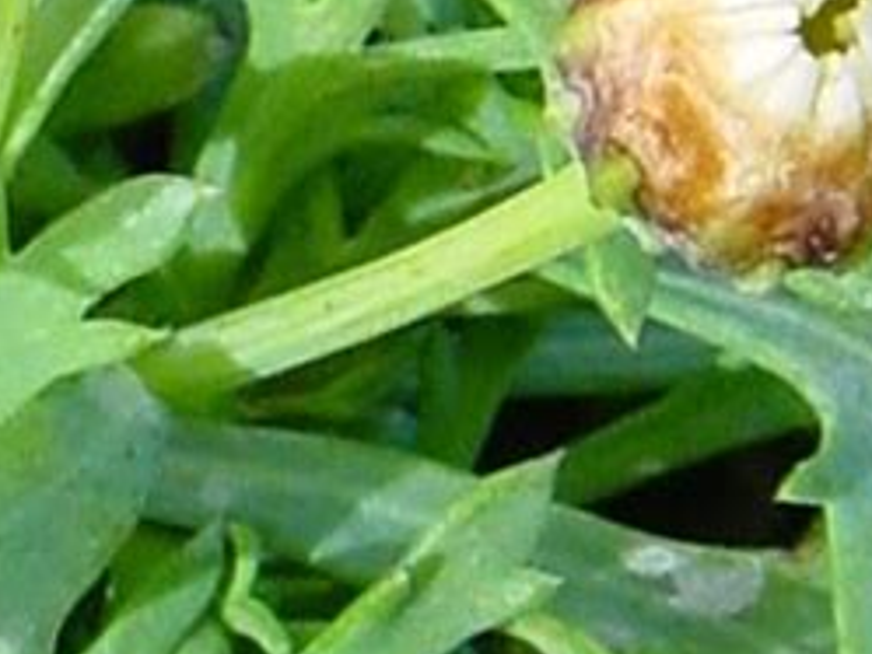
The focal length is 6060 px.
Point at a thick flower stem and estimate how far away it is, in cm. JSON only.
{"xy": [383, 292], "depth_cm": 16.3}
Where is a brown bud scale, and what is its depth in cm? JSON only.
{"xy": [758, 71], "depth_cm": 15.0}
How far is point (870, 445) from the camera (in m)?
0.173
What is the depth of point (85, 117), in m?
0.181
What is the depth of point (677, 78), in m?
0.151
